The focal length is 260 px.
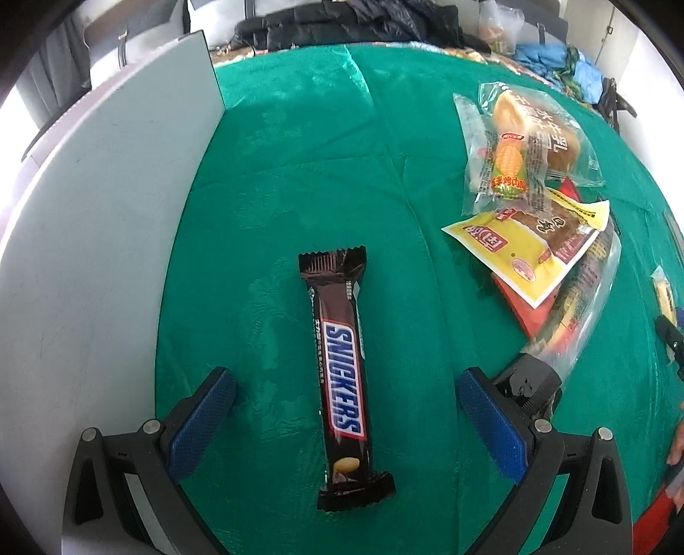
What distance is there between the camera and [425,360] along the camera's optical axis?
111 millimetres

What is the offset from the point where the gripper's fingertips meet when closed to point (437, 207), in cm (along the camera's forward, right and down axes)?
(1.3, 5.5, -8.6)

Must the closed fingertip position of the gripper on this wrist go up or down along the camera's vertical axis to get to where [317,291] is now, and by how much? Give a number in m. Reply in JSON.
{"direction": "up", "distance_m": 0.035}

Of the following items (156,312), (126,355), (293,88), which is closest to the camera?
(126,355)

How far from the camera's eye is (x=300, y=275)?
0.115 m

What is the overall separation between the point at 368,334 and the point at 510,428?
72 mm

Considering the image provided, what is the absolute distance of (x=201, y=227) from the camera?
5.48 inches

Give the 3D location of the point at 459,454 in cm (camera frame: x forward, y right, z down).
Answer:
(9.4, 5.1, 7.3)

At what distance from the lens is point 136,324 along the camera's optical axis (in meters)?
0.097

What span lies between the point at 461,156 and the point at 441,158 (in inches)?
0.73

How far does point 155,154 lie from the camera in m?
0.105

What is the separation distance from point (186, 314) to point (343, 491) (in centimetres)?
11.1

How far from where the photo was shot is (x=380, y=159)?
0.521 feet

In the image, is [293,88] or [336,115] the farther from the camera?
[293,88]

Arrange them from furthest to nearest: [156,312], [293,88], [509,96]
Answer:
[293,88] → [509,96] → [156,312]

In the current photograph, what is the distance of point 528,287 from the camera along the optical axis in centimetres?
9.8

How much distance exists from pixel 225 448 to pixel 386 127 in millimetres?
232

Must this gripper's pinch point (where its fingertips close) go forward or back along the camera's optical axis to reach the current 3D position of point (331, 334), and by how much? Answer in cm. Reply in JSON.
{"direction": "back", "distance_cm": 2.8}

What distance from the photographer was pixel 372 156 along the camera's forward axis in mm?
159

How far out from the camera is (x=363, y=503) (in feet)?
0.255

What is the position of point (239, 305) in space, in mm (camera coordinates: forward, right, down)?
(121, -52, 6)

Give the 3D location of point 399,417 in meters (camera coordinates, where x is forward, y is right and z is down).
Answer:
(0.102, 0.023, 0.053)

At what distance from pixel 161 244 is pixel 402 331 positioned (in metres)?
0.138

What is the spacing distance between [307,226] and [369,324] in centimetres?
6.2

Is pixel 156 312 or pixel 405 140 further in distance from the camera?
pixel 405 140

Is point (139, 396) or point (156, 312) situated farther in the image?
point (156, 312)

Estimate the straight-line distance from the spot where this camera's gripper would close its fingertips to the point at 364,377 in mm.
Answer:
33
